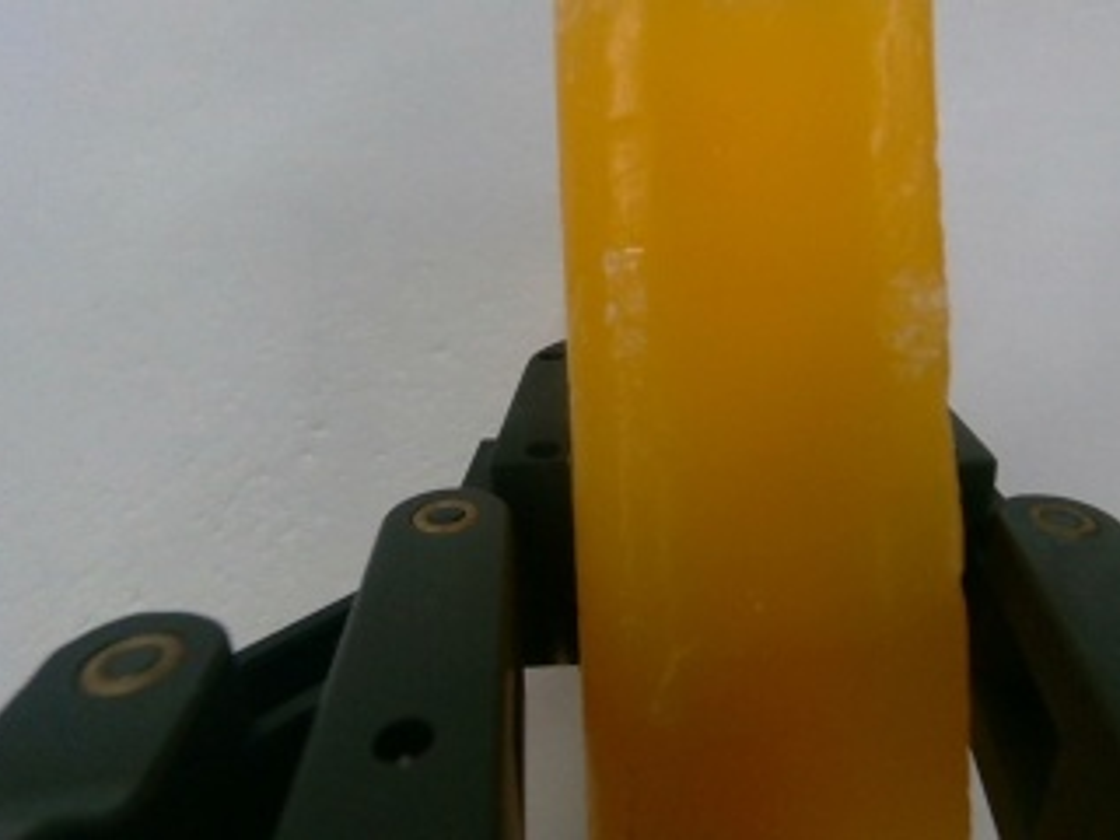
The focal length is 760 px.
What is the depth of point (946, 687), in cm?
7.4
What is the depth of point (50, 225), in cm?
12.7
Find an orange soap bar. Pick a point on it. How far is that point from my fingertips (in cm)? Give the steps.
Where the fingertips would meet: at (695, 387), depth ≈ 10.8 cm
Orange soap bar: at (768, 509), depth ≈ 7.1 cm
Ahead = object depth - fingertip depth = 7.1 - 10.8 = -3.7 cm
Right of the fingertips ≈ 0.5 cm
Down from the fingertips ≈ 1.3 cm
Total distance = √(ahead² + right² + down²) = √((-3.7)² + 0.5² + 1.3²) = 4.0 cm
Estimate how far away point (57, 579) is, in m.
0.124
